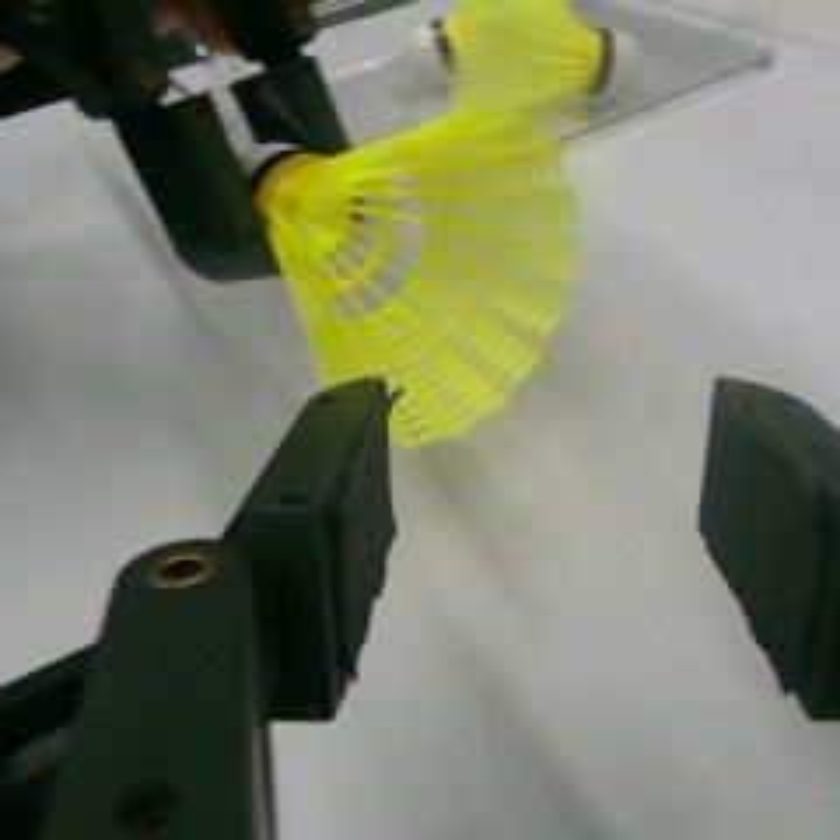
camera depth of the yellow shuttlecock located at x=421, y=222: 0.171 meters
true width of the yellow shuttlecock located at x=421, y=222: 0.060 meters
